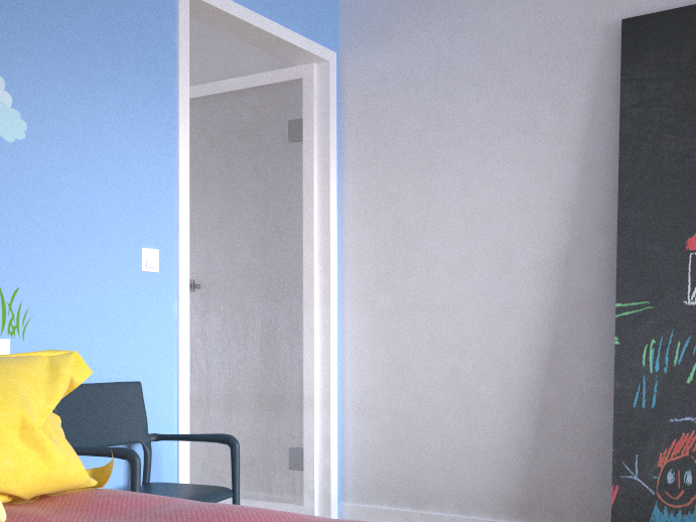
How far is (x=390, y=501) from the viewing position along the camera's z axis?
385 centimetres

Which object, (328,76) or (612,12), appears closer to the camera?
(612,12)

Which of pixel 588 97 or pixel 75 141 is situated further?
pixel 588 97

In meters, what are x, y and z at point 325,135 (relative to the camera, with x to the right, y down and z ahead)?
(-0.10, -0.56, 4.09)

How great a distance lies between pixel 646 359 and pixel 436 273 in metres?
0.99

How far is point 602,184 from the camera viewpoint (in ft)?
11.4

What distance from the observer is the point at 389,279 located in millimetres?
3954

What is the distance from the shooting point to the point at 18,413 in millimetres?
1732

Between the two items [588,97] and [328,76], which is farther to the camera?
[328,76]

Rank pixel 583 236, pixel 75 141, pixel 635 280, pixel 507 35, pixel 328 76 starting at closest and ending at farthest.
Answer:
1. pixel 75 141
2. pixel 635 280
3. pixel 583 236
4. pixel 507 35
5. pixel 328 76

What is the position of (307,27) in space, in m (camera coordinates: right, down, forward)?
(-0.18, -1.01, 3.99)

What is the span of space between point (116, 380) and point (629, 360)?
180 cm

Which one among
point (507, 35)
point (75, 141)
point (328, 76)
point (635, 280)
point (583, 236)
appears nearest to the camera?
point (75, 141)

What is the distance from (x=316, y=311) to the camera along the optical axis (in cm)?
403

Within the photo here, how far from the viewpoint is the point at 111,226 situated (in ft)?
9.66

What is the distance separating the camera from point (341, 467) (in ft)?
13.1

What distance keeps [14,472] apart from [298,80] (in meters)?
2.80

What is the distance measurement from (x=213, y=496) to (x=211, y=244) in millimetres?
1857

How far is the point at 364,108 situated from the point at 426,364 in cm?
119

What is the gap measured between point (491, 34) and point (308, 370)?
1.63 meters

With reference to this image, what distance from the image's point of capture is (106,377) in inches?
113

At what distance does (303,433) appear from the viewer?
13.1ft

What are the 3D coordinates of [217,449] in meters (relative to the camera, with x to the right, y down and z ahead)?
(-0.63, 0.91, 4.22)
